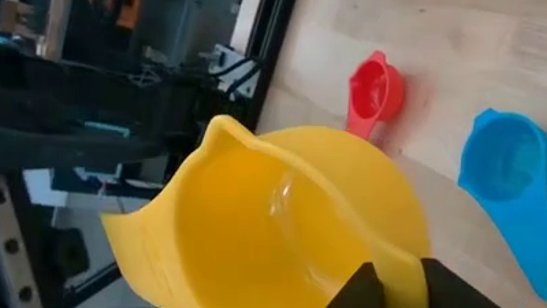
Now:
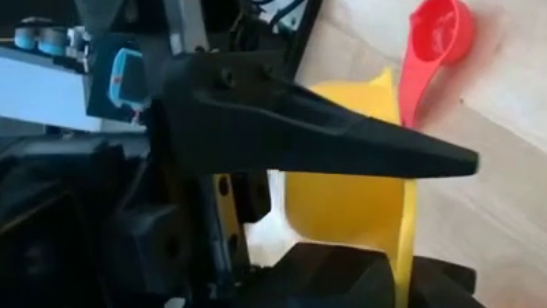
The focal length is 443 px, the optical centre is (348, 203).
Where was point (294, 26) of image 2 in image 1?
[249, 94]
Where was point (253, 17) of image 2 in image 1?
[212, 87]
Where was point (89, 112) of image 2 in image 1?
[53, 186]
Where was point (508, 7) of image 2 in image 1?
[431, 69]
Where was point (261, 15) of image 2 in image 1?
[219, 85]
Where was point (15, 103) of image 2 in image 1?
out of view
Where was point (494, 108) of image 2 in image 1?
[427, 156]
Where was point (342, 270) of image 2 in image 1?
moved
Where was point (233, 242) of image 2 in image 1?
moved
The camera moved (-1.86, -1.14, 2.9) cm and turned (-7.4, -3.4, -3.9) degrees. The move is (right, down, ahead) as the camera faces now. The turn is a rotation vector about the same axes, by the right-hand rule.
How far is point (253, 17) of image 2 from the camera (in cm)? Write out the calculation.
Same point in image 1: (212, 87)
Lens distortion: small
Corrected for the turn = (212, 87) rotated by (7.4, 3.4, 3.9) degrees = (245, 17)
Shift in x = 245 - 253 = -8 px, too small to triangulate
Depth ≈ 60.8 cm
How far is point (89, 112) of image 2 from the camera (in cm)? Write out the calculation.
Same point in image 1: (53, 186)
Lens distortion: small
Corrected for the turn = (53, 186) rotated by (7.4, 3.4, 3.9) degrees = (89, 111)
Shift in y = 111 - 112 = -1 px, too small to triangulate
Depth ≈ 244.6 cm
